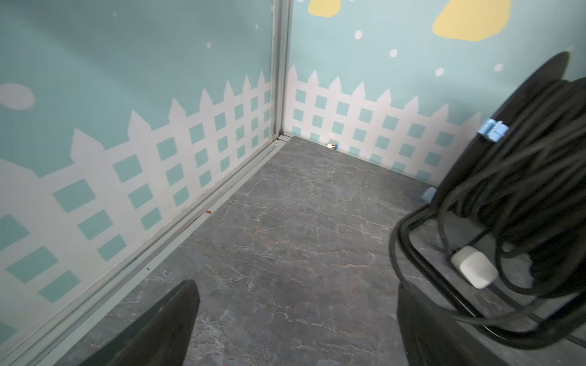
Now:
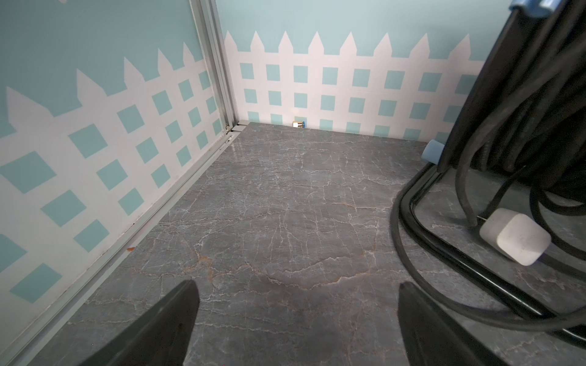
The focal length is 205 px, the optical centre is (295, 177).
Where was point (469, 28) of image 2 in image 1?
[481, 108]
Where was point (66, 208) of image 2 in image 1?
[176, 175]
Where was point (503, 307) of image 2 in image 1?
[453, 309]
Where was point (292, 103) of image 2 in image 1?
[330, 128]
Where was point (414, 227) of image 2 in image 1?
[407, 246]
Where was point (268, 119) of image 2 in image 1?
[308, 136]
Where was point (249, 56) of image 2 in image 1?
[305, 86]
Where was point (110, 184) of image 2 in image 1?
[198, 164]
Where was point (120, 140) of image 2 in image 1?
[211, 135]
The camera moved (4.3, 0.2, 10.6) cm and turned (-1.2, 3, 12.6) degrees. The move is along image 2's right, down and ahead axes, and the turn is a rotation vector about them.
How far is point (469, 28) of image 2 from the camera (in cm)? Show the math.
Match in image 1: (481, 108)
Lens distortion: small, but non-square pixels can throw off triangulation
Estimated depth ≈ 31.5 cm
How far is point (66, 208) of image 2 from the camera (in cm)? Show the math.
Match in image 1: (176, 175)
Lens distortion: small
Corrected for the turn = (176, 175) rotated by (1.2, -3, -12.6) degrees = (163, 199)
Shift in x = 163 - 66 = 97 px
Pixels from centre = 163 - 295 = -132 px
Depth = (focal length * move right - pixels from centre * move ahead) / shift = (205 * 4.3 - (-132) * 10.6) / 97 = (881.5 - (-1399.2)) / 97 = 2280.7 / 97 = 23.5 cm
